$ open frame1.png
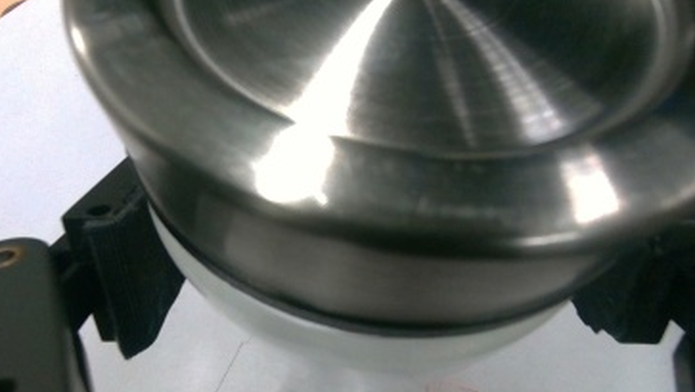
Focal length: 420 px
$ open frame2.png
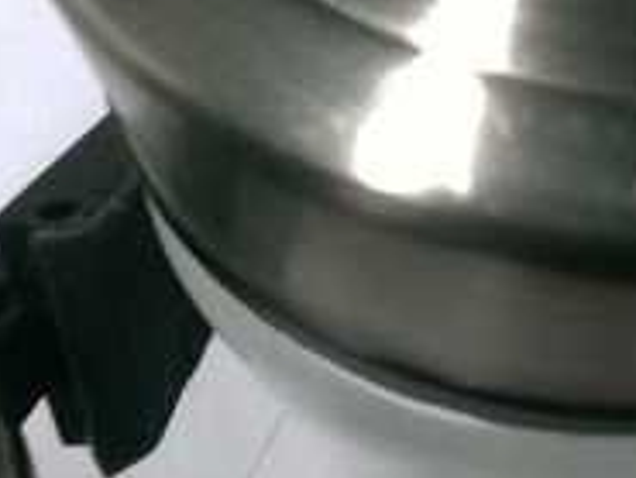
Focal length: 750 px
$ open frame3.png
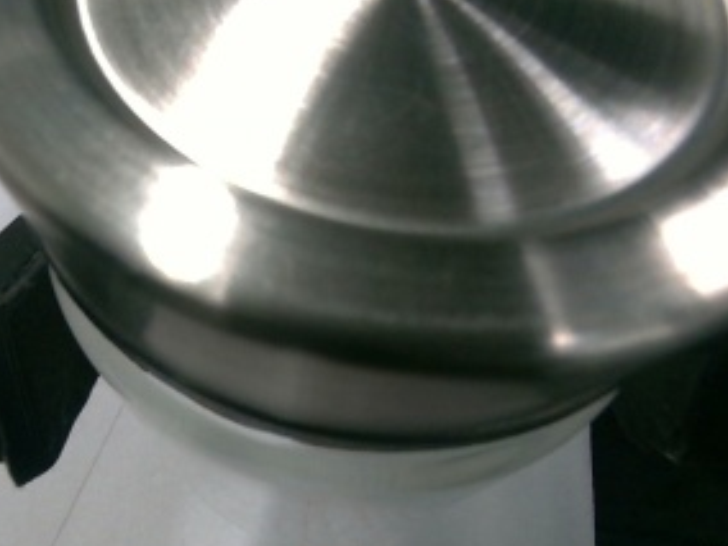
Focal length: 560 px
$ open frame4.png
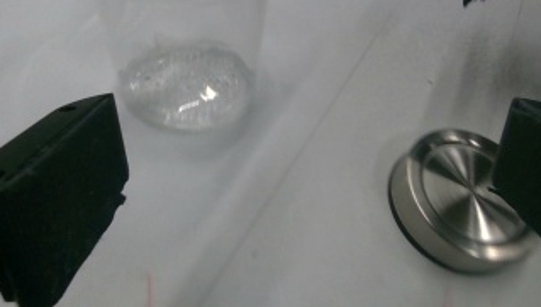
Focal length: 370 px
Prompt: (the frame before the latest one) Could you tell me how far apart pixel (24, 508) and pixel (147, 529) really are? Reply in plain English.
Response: Measured in 3D, the distance from pixel (24, 508) to pixel (147, 529) is 4.7 centimetres.

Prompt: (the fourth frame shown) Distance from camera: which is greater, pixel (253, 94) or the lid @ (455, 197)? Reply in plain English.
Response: Between pixel (253, 94) and the lid @ (455, 197), the greater distance from the camera belongs to pixel (253, 94).

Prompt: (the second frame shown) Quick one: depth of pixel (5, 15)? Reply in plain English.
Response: Pixel (5, 15) is at a depth of 27.8 centimetres.

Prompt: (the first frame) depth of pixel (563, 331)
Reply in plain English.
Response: Pixel (563, 331) appears at a camera distance of 20.6 centimetres.

